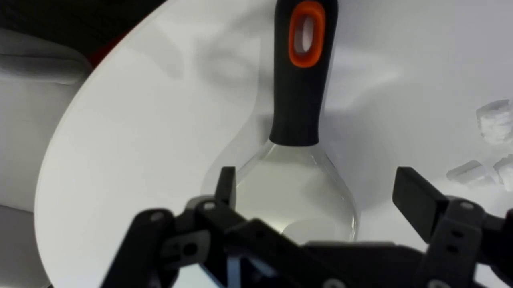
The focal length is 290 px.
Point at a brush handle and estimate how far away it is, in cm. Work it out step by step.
Position in the image: (301, 68)
Endpoints: (274, 71), (327, 73)
Span in the image = √((327 - 274)² + (73 - 71)²) = 53 px
Real span ≈ 3.5 cm
Depth = focal length · real span / span in the image = 290 · 3.5 / 53 = 19.2 cm
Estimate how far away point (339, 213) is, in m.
0.269
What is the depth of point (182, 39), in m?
0.215
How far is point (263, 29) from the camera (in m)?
0.208
